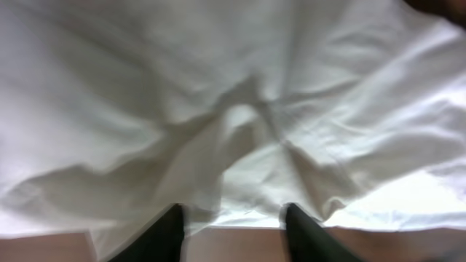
Input: How far should the end effector advance along its axis to be level with the garment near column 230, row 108? Roughly is fine.
Output: 3 centimeters along the approach axis.
Input: For alignment with the garment, how should the TCP move across and up or down in its own frame? Roughly is fine.
Output: 0 centimeters to the left and 3 centimeters up, then it's aligned.
